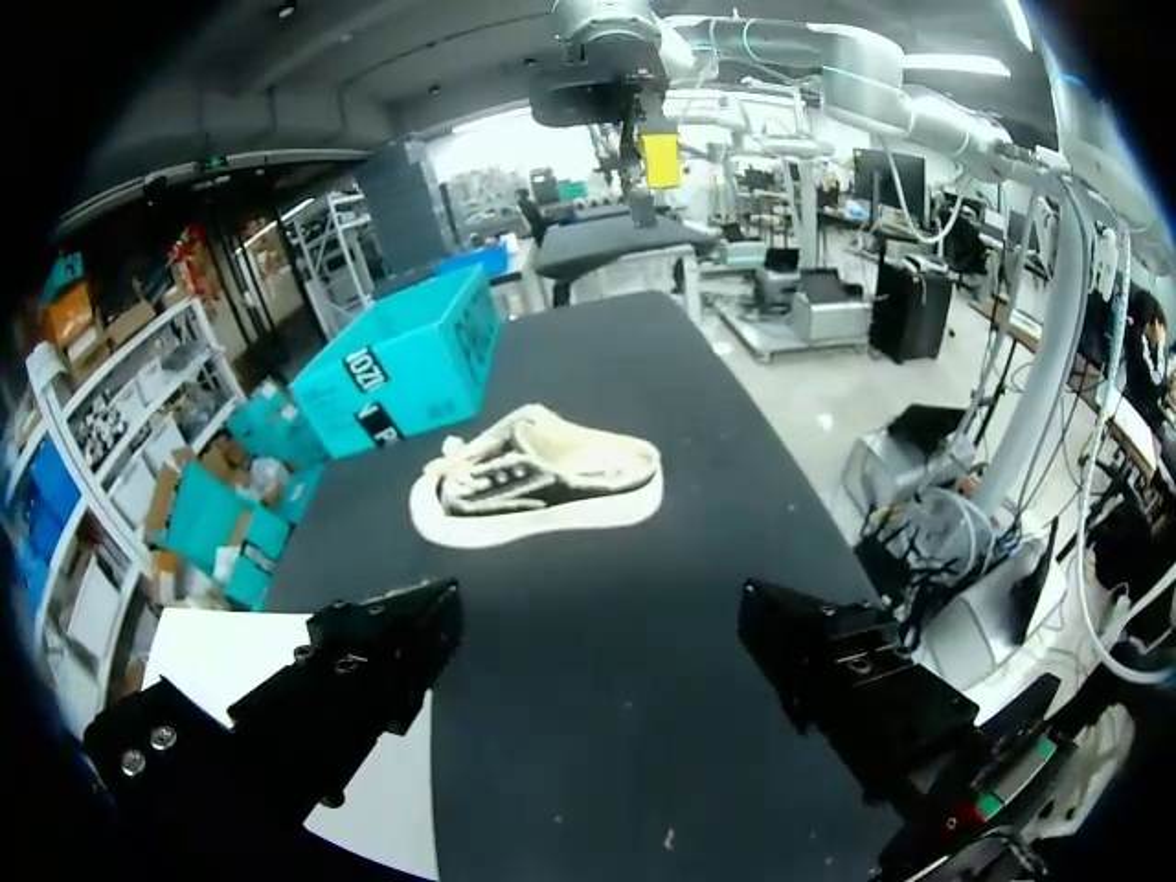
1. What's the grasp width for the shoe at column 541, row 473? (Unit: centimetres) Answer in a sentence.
The shoe at column 541, row 473 is roughly 11.8 centimetres across.
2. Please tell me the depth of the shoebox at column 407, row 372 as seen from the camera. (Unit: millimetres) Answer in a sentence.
In this image, the depth of the shoebox at column 407, row 372 is roughly 487 millimetres.
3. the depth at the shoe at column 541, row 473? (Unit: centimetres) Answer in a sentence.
Relative to the camera, the shoe at column 541, row 473 sits at a depth of 31.5 centimetres.
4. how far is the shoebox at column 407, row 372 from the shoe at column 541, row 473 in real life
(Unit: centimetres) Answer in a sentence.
Measured in 3D, the distance from the shoe at column 541, row 473 to the shoebox at column 407, row 372 is 30.7 centimetres.
